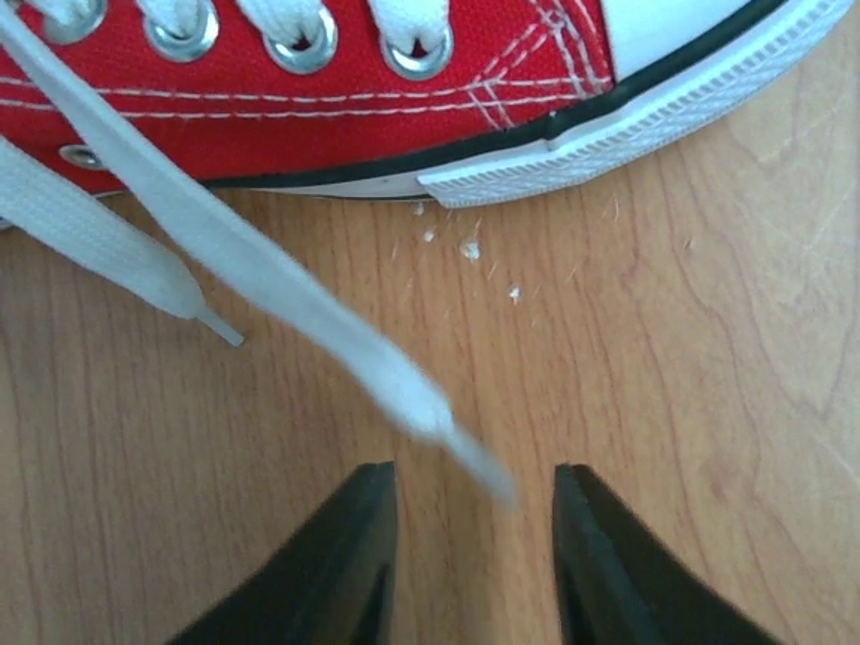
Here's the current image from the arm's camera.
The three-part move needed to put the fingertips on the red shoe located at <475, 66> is 0 mm left, 65 mm up and 16 mm forward.
